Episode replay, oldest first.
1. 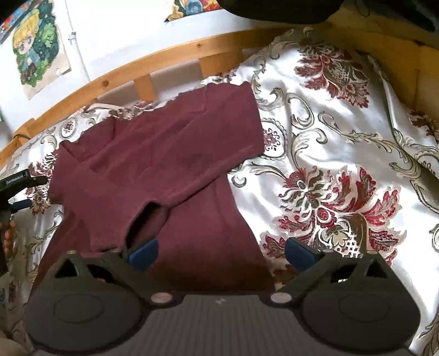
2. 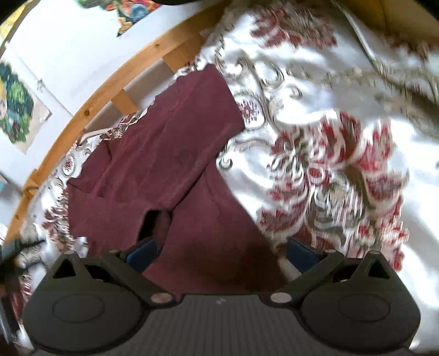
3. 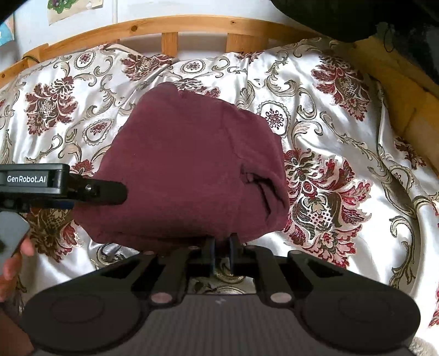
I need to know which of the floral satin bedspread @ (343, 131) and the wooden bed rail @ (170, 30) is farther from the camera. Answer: the wooden bed rail
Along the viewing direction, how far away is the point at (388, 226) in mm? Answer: about 174 mm
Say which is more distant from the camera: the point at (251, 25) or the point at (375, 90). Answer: the point at (251, 25)
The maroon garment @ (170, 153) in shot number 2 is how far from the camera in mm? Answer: about 323 mm
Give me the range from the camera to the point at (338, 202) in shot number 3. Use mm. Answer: about 227 mm
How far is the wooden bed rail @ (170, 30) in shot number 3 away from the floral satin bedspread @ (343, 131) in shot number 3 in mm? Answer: about 515 mm
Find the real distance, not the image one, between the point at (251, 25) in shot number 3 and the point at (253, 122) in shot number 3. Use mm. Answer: about 390 mm
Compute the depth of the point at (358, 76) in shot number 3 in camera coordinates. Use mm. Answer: about 328 mm
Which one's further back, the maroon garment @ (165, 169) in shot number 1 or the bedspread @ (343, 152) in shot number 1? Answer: the maroon garment
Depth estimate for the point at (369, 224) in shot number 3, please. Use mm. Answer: about 189 mm
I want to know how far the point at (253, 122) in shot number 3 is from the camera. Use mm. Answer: about 282 mm
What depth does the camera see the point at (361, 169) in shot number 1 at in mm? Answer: about 180 mm
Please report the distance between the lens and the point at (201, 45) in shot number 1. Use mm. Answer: about 430 mm
